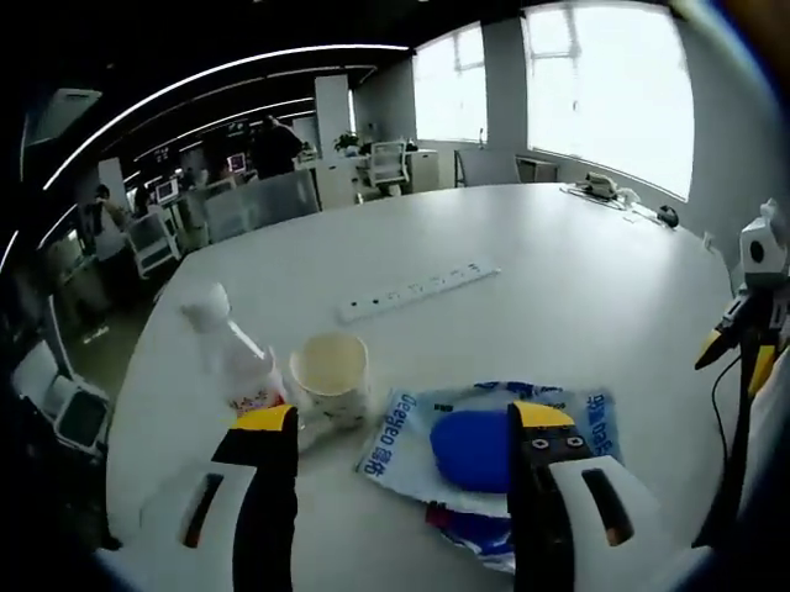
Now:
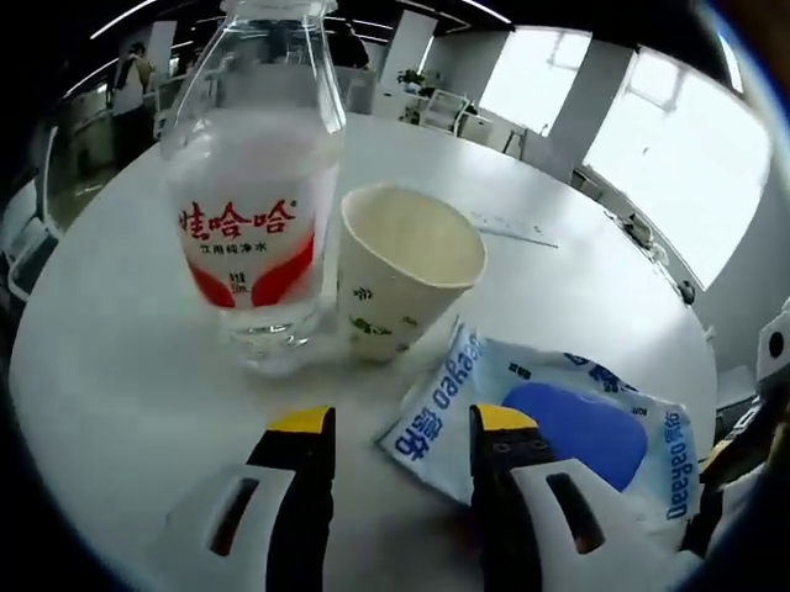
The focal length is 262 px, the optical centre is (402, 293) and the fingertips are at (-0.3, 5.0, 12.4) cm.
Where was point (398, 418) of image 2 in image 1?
[363, 455]
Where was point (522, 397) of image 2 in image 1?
[443, 427]
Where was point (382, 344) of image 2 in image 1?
[344, 420]
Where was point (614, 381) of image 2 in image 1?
[529, 389]
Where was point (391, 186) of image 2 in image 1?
[317, 334]
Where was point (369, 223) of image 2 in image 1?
[307, 370]
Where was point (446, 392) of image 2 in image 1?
[390, 435]
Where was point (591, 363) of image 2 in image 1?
[502, 383]
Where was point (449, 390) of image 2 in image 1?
[392, 433]
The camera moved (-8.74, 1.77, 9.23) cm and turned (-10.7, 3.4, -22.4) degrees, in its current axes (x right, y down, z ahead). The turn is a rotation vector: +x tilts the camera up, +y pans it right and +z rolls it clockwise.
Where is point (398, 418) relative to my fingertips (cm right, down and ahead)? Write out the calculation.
Same point in image 1: (363, 455)
Lens distortion: too large to triangulate
Depth ≈ 12.1 cm
Right of the camera ≈ -0.2 cm
Down from the camera ≈ 6.3 cm
Offset = (right, down, depth) - fingertips = (-0.2, 6.3, 12.1) - (-0.3, 5.0, 12.4) = (0.1, 1.3, -0.3) cm
Would the fingertips close on that exact spot? maybe
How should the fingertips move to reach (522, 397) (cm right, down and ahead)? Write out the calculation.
Same point in image 1: (443, 427)
Lens distortion: too large to triangulate
Depth ≈ 13.5 cm
Right of the camera ≈ 7.2 cm
Down from the camera ≈ 6.2 cm
Offset = (right, down, depth) - fingertips = (7.2, 6.2, 13.5) - (-0.3, 5.0, 12.4) = (7.5, 1.2, 1.1) cm
Would the fingertips close on that exact spot? no
